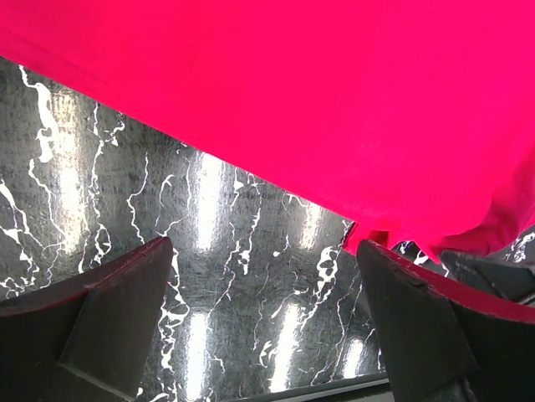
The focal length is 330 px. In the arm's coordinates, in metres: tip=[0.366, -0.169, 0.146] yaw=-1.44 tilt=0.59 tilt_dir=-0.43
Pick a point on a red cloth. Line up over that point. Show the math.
Red cloth: pixel (387, 110)
Spot straight below the gripper: (211, 170)
Error right in the picture ≈ 0.157 m
Error up in the picture ≈ 0.046 m
Picture right, in the arm's axes = (cos(yaw), sin(yaw)) = (cos(-1.44), sin(-1.44)) = (0.130, -0.991)
Picture up, in the arm's axes = (-sin(yaw), cos(yaw)) = (0.991, 0.130)
Move = error right × picture right + error up × picture up = 0.157 × (0.130, -0.991) + 0.046 × (0.991, 0.130) = (0.066, -0.150) m
Goal = tip + move = (0.366, -0.169) + (0.066, -0.150) = (0.432, -0.319) m
Distance to move = √(0.066² + (-0.150)²) = 0.164 m
Lined up to begin with (within 0.02 m)? 0.164 ≥ 0.02, so no
